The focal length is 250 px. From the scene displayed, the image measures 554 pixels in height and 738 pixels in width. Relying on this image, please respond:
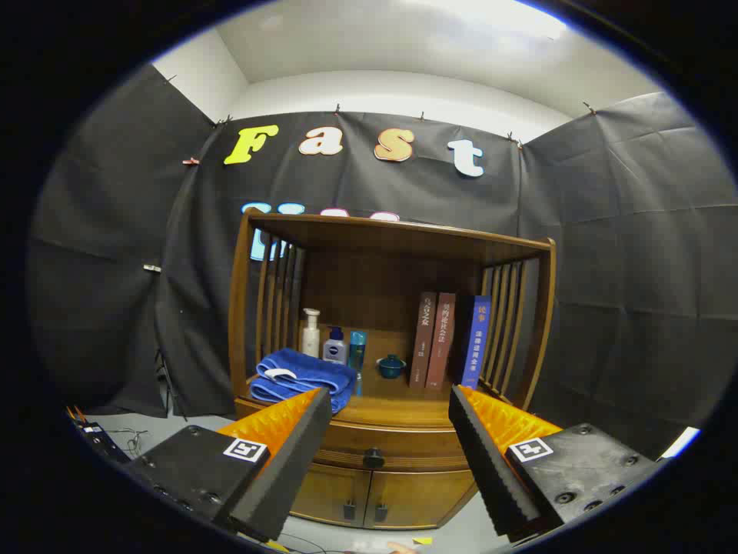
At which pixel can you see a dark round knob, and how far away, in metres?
(373, 458), 0.292 metres

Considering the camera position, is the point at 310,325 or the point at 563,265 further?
the point at 563,265

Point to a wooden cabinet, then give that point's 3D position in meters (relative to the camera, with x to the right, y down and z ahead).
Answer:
[387,323], at (0.053, 0.153, 0.709)

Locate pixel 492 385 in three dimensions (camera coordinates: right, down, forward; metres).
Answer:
(0.280, 0.286, 0.480)

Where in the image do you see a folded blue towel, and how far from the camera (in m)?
(303, 377), 0.428 m

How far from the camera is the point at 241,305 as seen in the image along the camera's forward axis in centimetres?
41.1

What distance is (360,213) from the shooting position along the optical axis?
1.201m

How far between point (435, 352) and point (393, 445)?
0.268 meters

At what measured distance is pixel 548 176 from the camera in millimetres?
1030

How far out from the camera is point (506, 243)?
38.6 cm

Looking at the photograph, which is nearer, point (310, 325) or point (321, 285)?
point (310, 325)

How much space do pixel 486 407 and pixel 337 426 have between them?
0.340 metres

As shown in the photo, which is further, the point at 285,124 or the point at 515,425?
the point at 285,124

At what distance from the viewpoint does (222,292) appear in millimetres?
1109

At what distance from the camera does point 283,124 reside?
125.8 cm

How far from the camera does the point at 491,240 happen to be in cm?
38.3

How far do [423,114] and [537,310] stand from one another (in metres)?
1.644

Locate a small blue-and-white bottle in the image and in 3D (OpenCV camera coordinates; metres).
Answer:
[335,345], at (-0.086, 0.194, 0.608)

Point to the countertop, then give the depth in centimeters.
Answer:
(395,412), 41.0 centimeters

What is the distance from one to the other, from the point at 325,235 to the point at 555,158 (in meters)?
1.399

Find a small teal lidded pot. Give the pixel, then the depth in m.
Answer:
(391, 366), 0.581 m

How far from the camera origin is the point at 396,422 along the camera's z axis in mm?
367

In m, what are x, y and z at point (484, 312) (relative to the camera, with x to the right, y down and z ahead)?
(0.257, 0.090, 0.514)
